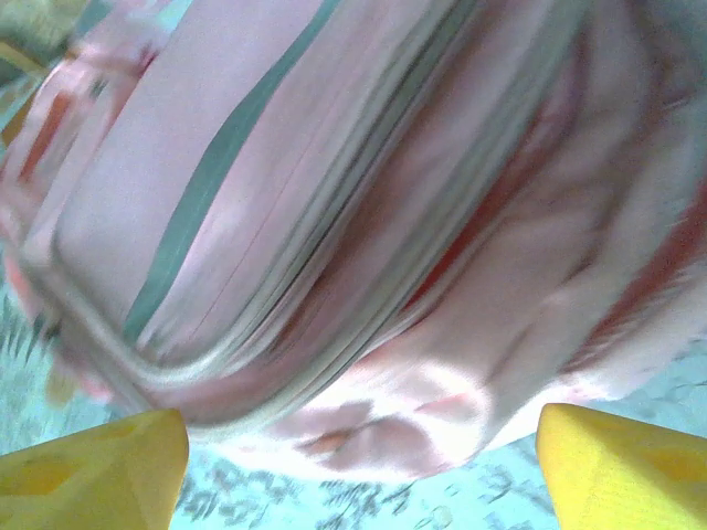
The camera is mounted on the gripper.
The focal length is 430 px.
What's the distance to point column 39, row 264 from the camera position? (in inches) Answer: Roughly 8.0 inches from the viewpoint.
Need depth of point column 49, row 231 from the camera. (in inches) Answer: I'd say 8.0 inches.
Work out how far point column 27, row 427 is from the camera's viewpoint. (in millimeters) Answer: The depth is 350 millimeters.
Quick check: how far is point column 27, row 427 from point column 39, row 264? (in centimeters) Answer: approx 23.1 centimeters
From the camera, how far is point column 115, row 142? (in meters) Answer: It's roughly 0.195 meters from the lens.
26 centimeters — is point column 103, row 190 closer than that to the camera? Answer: yes
